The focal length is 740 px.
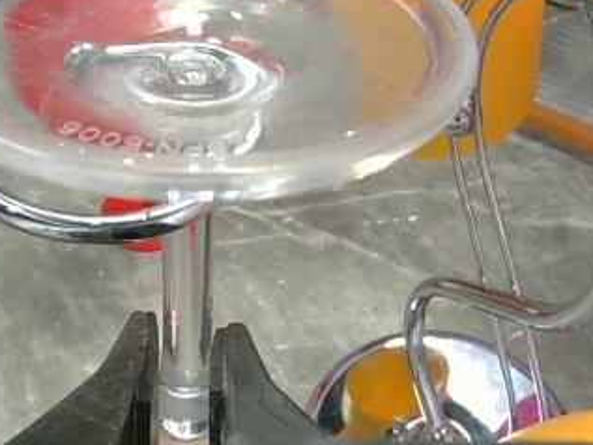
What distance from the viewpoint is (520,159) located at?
51.9cm

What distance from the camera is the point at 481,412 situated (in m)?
0.388

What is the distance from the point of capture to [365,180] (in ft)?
1.694

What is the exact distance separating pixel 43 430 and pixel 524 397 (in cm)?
34.6

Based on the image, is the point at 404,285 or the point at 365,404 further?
the point at 404,285

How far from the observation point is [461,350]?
0.413m

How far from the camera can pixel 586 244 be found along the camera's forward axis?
47.5 cm

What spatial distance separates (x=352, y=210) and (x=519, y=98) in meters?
0.217

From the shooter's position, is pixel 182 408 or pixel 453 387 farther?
pixel 453 387

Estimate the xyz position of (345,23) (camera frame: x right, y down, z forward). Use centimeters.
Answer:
(0.7, -2.8, 10.7)

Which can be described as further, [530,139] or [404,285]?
[530,139]

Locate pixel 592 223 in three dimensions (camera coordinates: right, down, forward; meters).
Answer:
(0.187, 0.001, 0.485)

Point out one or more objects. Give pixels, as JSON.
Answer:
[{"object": "upside-down wine glass", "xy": [186, 55]}]

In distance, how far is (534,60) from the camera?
0.929ft

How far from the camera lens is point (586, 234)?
479 mm

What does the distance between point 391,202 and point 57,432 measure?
0.430 m

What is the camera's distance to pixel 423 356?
35.1 cm

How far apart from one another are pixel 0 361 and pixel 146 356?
14.69 inches
